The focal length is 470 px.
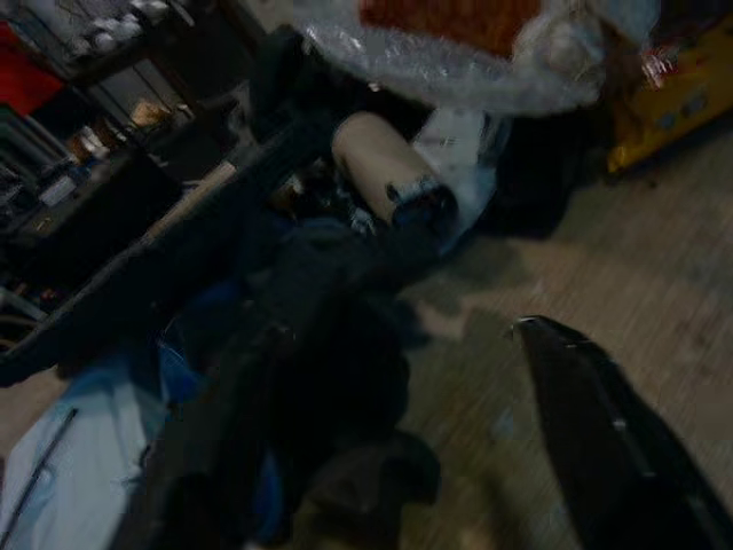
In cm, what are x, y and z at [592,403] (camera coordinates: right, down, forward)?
(3.7, 2.2, 7.8)

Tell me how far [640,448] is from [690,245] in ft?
0.437

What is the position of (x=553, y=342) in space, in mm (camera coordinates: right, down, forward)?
(37, 14, 95)

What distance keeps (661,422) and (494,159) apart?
0.181 metres

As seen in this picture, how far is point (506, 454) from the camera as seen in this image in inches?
6.05

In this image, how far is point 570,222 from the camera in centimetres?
20.8

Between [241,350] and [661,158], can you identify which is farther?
[661,158]

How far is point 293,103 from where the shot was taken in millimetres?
304

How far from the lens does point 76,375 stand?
0.893ft

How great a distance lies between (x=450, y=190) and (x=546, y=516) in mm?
145

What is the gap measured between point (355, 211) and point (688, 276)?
6.13 inches

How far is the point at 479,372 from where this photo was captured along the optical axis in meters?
0.180

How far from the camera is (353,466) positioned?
158 mm

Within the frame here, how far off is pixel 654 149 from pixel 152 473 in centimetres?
23.5

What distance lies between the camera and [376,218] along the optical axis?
246 millimetres

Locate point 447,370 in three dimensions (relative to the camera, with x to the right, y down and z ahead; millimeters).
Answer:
(30, 39, 187)

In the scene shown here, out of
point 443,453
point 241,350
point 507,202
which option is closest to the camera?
point 241,350

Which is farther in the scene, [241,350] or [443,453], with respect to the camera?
[443,453]

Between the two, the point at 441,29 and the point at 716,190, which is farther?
the point at 441,29

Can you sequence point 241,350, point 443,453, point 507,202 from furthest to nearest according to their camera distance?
1. point 507,202
2. point 443,453
3. point 241,350

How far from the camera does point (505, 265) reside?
0.211 metres

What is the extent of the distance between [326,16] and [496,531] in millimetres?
270

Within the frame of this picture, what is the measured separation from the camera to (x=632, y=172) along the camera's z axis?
8.19 inches
